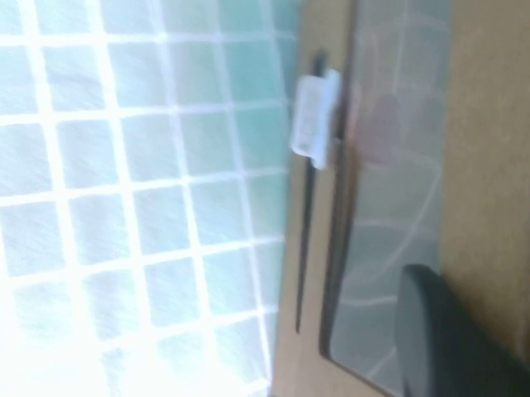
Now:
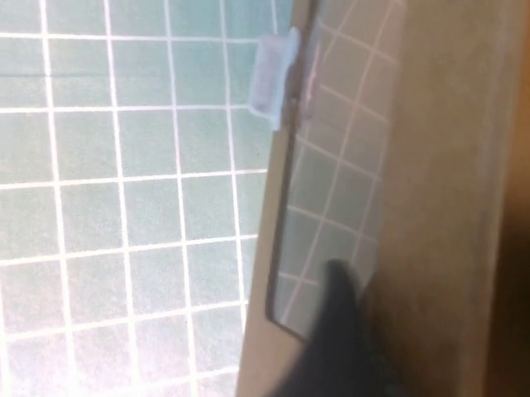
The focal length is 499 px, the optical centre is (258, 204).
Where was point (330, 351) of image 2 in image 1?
on the gripper
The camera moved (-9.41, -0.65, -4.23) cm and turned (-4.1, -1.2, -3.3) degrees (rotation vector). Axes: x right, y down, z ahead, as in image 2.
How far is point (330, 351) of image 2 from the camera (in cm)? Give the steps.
In image 1: it moves with the camera, so can't triangulate
Depth by eye: about 7.6 cm
